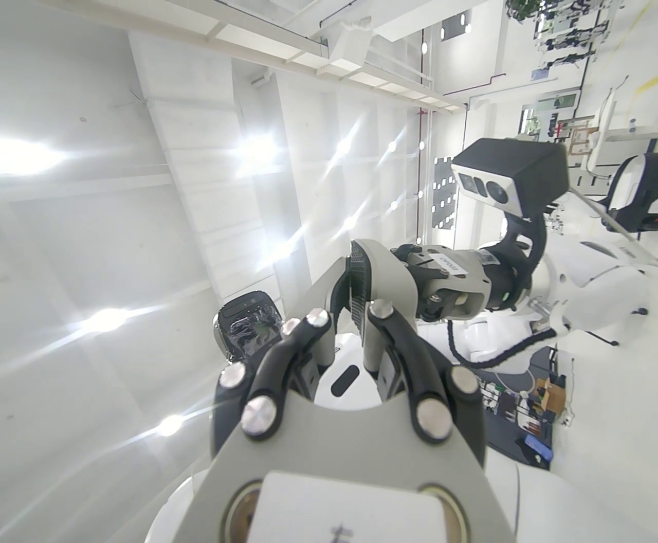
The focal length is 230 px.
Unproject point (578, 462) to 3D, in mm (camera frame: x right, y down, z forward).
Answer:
(1540, 1400, 1527)

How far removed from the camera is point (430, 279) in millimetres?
178

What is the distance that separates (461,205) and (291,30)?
5.657 metres

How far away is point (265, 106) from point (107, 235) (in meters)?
2.323

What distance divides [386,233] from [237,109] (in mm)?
4088

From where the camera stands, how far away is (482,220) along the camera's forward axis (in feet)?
20.297

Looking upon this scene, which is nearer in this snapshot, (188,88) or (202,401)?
(188,88)

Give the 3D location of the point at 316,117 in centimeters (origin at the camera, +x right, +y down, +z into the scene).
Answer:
(-51.0, -218.9, 366.1)

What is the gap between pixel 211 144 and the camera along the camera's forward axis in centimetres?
245.1

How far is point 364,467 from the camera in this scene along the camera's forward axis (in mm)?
53

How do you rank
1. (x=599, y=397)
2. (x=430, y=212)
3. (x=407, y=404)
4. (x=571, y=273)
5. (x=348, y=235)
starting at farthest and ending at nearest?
(x=430, y=212), (x=348, y=235), (x=599, y=397), (x=571, y=273), (x=407, y=404)

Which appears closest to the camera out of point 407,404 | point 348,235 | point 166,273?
point 407,404

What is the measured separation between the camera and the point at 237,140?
8.629 feet

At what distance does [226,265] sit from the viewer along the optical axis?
112.69 inches

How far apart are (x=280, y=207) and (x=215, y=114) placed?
1.389m

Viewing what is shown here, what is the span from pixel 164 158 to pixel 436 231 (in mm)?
6534

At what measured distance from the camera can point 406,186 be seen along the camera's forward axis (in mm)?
6236

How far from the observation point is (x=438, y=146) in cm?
629.0

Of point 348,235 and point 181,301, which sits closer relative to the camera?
point 181,301

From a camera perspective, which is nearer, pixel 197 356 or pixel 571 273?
pixel 571 273

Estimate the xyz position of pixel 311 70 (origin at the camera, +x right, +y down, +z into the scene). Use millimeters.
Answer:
(-458, -2276, 2834)

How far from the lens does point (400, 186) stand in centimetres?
604.6

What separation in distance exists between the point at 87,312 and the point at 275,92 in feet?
10.308
